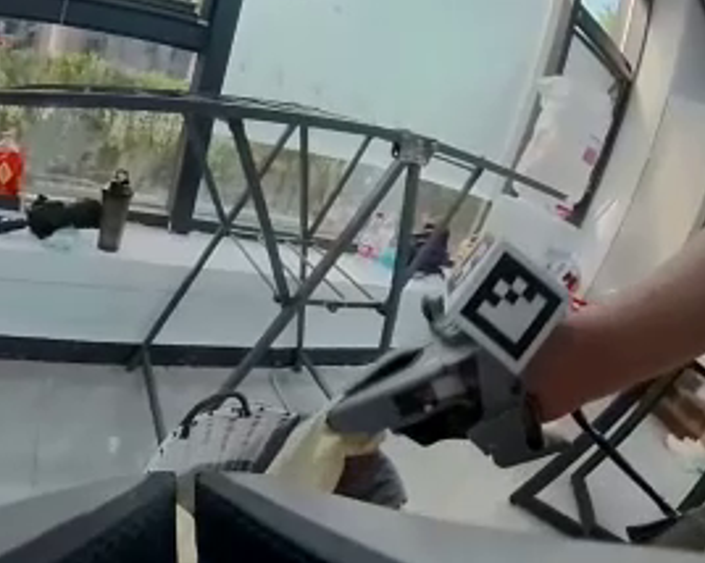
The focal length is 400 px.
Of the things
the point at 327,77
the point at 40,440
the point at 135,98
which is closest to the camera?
the point at 135,98

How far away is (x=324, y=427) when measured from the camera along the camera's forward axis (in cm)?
32.1

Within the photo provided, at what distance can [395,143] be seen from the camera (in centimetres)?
71.7

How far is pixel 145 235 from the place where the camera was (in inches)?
45.23

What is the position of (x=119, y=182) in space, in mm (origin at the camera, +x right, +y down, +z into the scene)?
(-601, -276, 915)

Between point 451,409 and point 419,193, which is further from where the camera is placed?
point 419,193

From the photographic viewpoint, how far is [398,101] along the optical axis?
1647mm

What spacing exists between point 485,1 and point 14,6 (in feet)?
6.01

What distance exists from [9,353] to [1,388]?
0.13m

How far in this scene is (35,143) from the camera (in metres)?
0.96

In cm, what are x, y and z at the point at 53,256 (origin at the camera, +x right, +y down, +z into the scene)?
(-76.0, -7.0, 83.0)

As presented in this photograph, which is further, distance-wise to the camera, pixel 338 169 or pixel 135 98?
pixel 338 169

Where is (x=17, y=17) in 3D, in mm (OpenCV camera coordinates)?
(-849, -777, 710)

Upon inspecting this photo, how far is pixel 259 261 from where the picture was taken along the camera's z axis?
4.334 ft

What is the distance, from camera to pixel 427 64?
1.64 meters

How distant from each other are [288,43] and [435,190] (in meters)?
1.03

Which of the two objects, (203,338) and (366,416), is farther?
(203,338)

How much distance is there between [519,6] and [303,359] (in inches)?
74.20

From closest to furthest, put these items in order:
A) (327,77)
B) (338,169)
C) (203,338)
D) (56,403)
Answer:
(56,403), (203,338), (327,77), (338,169)

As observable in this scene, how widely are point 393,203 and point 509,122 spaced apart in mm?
781

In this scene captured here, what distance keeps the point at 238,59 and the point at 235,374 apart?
3.454 feet

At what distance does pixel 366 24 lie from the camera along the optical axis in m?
1.41

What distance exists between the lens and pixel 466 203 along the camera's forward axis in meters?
2.17
